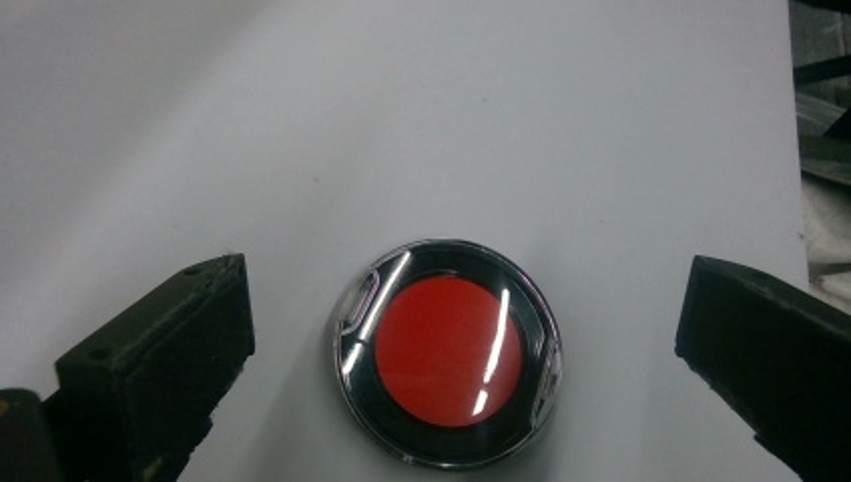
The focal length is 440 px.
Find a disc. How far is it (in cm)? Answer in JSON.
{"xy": [446, 352], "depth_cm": 11.8}
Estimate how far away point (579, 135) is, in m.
0.171
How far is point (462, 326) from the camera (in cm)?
12.2
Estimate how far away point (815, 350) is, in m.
0.065
